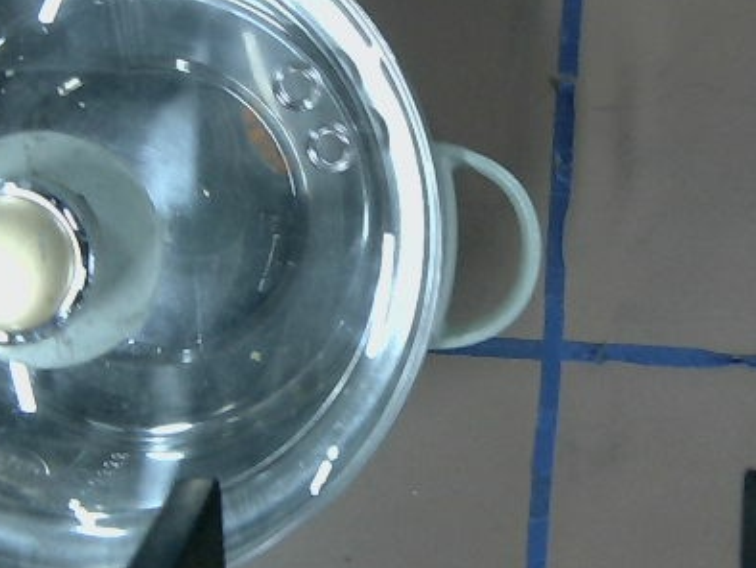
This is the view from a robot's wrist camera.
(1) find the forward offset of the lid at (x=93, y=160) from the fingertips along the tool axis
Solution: 4.8 in along the approach axis.
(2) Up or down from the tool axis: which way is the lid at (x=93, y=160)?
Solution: The gripper should go up.
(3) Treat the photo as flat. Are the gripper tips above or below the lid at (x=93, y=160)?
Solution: The gripper tips appear below the lid at (x=93, y=160) in the photo.
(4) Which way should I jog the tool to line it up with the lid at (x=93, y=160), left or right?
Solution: It's left for the lid at (x=93, y=160).
